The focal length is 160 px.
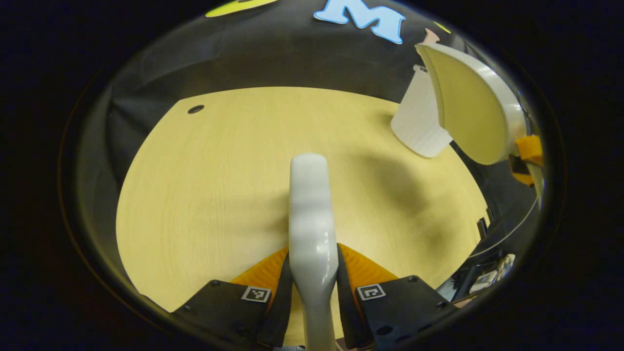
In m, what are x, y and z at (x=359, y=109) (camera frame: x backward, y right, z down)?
(-0.473, 0.164, -0.265)

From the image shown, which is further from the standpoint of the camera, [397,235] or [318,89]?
[318,89]

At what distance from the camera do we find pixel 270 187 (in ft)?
0.81

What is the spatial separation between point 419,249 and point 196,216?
398 mm

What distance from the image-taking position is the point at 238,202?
0.22 meters

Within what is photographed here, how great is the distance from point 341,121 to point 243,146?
270 millimetres

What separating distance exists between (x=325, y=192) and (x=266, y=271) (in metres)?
0.09

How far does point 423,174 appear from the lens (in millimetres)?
338

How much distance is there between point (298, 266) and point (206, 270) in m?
0.17

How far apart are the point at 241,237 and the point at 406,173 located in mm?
370

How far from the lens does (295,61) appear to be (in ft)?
1.27

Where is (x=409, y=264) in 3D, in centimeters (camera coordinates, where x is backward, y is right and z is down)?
(-19.4, 17.2, 17.6)

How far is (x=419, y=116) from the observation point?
12.24 inches

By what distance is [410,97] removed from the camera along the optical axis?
314 millimetres

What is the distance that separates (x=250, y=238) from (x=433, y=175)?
471mm

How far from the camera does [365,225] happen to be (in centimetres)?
23.5

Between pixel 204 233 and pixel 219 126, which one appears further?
pixel 219 126

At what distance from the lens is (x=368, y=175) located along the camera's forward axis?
29.9 cm

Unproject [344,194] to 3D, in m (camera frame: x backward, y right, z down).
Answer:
(-0.264, 0.056, 0.034)

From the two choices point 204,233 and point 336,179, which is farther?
point 336,179

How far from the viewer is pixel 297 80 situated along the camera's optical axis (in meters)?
0.47

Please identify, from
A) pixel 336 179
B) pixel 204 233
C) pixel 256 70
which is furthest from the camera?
pixel 256 70

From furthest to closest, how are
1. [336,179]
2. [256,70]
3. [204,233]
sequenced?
[256,70]
[336,179]
[204,233]
